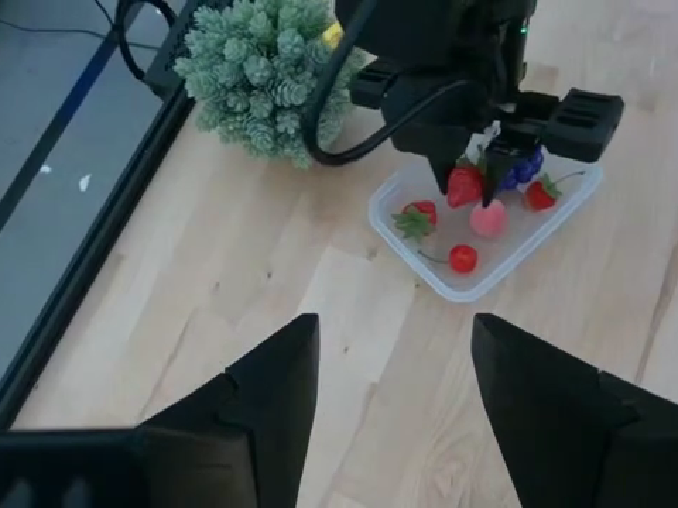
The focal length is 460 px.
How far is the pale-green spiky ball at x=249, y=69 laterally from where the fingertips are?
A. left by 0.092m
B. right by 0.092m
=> A.
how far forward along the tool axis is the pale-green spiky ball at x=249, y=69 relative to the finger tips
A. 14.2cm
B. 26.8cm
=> B.
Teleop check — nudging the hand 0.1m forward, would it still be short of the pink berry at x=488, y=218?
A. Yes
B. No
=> A.
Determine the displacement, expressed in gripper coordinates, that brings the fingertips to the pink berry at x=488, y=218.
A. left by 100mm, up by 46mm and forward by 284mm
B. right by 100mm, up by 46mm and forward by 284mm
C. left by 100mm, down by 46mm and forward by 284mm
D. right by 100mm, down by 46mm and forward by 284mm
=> D.
